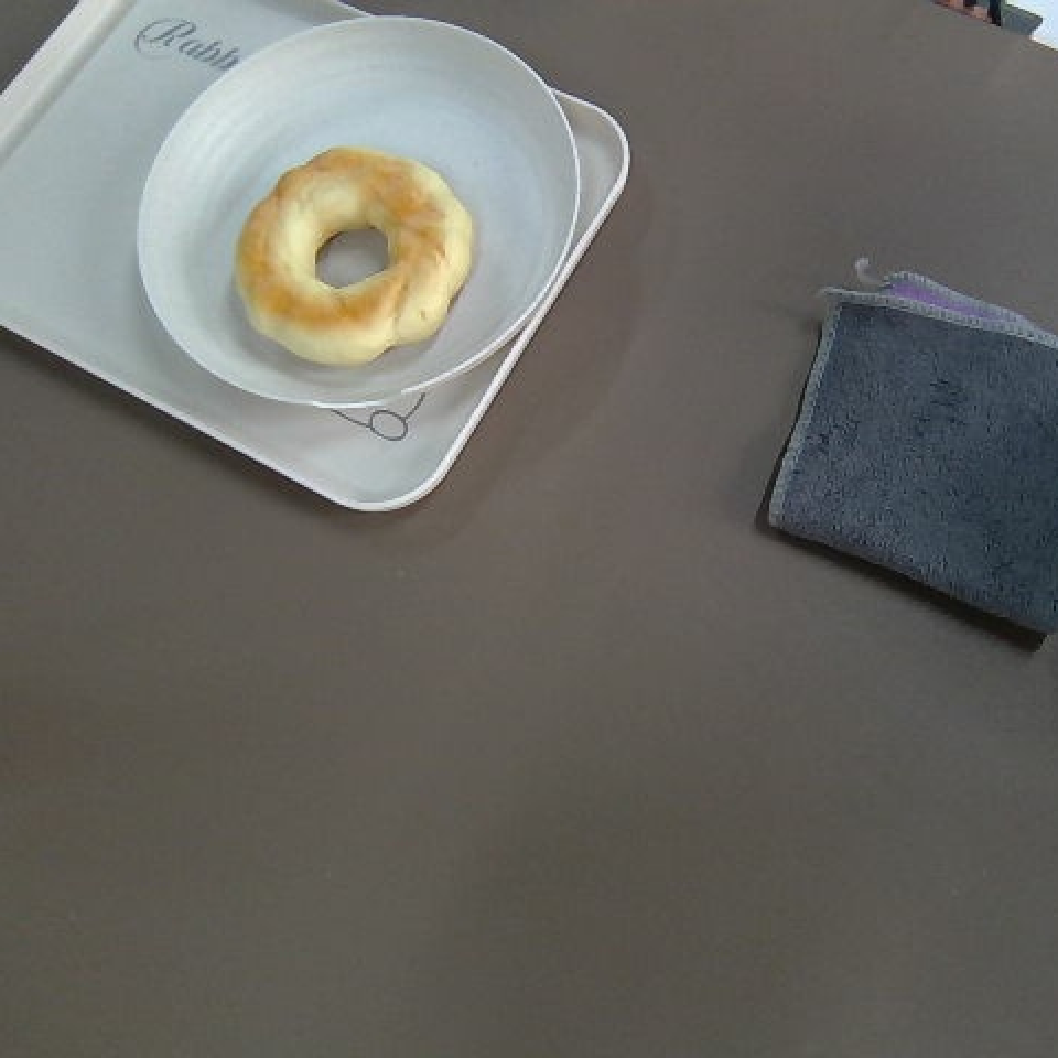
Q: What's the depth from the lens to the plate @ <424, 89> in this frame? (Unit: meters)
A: Roughly 0.488 meters.
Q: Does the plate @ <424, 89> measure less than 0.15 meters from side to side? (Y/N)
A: N
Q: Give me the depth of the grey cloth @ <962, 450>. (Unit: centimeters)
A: It's roughly 41.6 centimeters from the lens.
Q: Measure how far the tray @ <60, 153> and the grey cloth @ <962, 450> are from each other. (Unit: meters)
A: Roughly 0.455 meters in a straight line.
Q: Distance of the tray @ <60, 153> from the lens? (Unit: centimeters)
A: Maybe 50.2 centimeters.
